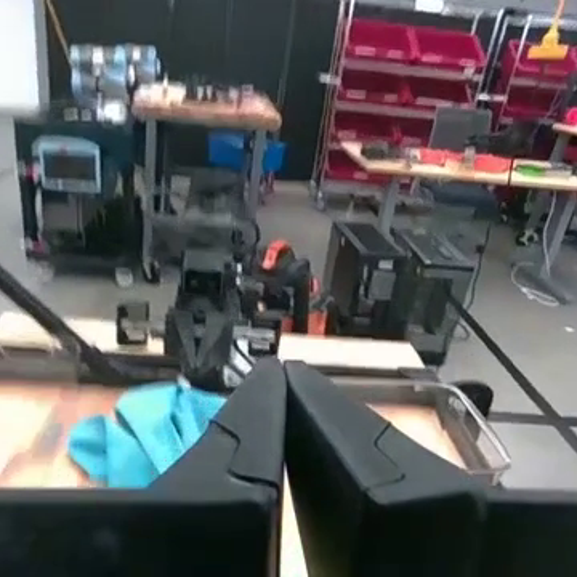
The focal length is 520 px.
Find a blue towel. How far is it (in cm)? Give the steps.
Location: (125, 449)
Edge pixels: (88, 475), (191, 388)
Span in pixels = sqrt((191 - 88)**2 + (475 - 388)**2) = 135 px
True span ~ 16.2 cm
Depth = focal length * true span / span in pixels = 520 * 16.2 / 135 = 62.4 cm
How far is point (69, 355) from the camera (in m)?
0.745
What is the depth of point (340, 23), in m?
3.709
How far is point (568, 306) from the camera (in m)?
3.102
